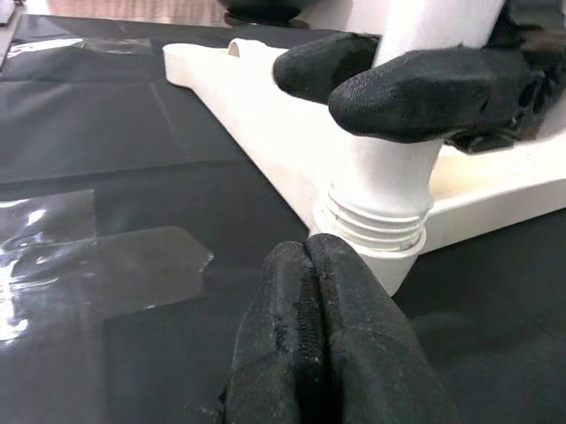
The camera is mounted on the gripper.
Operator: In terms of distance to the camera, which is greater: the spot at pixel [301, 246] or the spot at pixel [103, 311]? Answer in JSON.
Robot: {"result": "spot at pixel [103, 311]"}
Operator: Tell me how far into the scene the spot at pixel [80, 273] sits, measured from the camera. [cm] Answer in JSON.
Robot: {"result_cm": 19}
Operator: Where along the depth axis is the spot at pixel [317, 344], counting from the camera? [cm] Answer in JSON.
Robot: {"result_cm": 6}
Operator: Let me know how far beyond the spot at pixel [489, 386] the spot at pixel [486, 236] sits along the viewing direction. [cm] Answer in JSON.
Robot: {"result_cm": 10}
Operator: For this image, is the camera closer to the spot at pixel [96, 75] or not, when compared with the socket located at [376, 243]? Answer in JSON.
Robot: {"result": false}
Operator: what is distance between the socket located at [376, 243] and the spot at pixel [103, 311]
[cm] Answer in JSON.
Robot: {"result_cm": 14}
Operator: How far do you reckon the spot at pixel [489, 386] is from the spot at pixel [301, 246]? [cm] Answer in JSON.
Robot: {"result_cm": 16}
